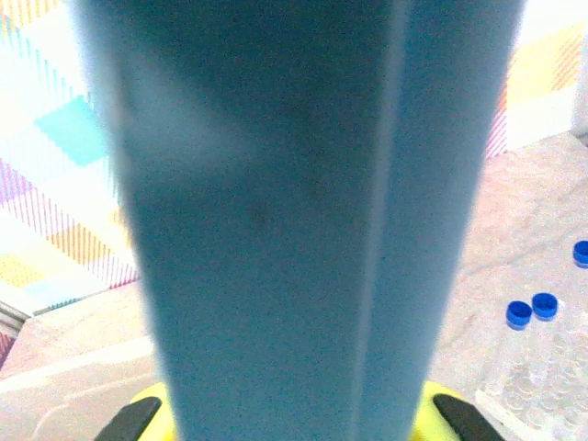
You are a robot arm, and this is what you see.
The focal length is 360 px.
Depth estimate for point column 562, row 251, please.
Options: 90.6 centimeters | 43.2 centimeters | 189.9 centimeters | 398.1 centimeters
43.2 centimeters
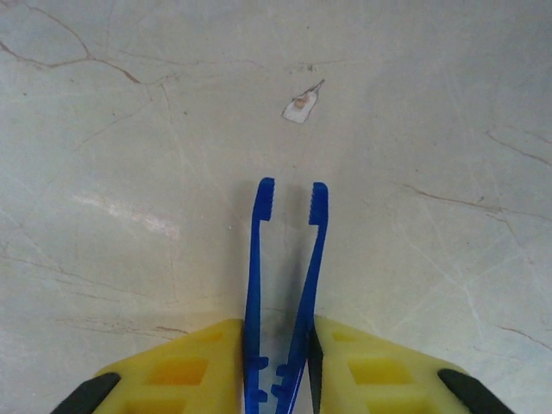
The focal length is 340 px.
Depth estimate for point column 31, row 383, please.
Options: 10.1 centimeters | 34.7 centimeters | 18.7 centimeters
10.1 centimeters
